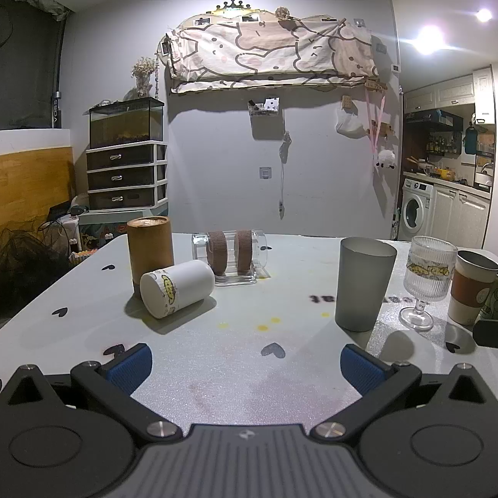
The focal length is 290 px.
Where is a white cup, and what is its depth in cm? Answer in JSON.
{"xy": [178, 287], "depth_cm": 37.2}
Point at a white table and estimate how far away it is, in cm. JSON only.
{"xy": [247, 368], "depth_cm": 30.1}
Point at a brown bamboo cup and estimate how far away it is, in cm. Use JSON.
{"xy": [150, 255], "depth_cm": 40.3}
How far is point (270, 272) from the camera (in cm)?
53.6
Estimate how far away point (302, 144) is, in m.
1.188
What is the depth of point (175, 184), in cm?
129.5
